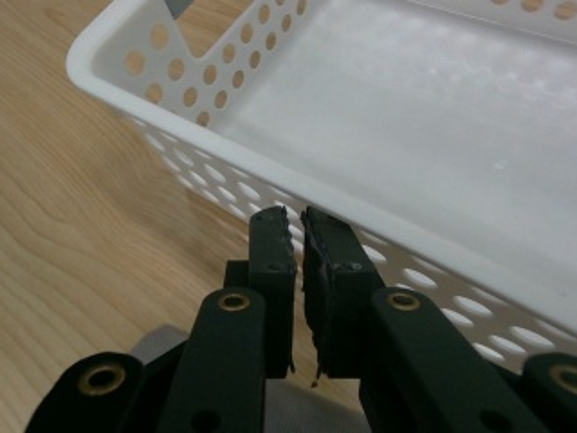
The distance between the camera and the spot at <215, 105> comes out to seven inches.
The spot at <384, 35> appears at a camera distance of eight inches.
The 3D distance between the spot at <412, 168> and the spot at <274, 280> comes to five inches.
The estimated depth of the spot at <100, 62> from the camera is five inches.
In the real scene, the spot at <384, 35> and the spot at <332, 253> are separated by seven inches, point to point.
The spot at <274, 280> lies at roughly three inches from the camera.
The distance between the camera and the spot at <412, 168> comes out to seven inches.
